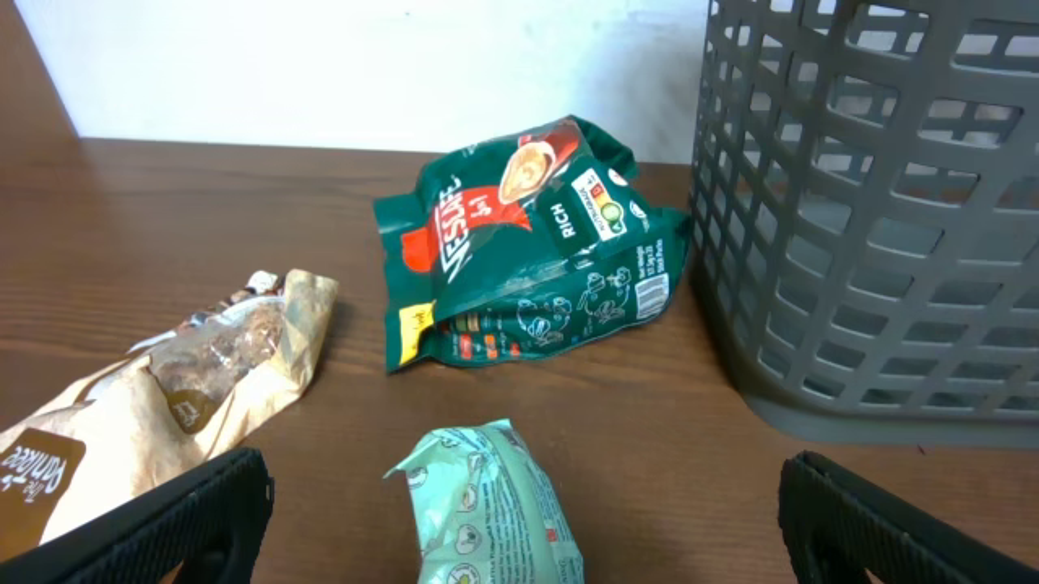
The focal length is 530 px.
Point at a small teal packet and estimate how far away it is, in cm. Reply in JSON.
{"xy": [495, 537], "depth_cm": 20.1}
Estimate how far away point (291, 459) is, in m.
0.279
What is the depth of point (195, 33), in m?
0.554
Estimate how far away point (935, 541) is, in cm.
6.2
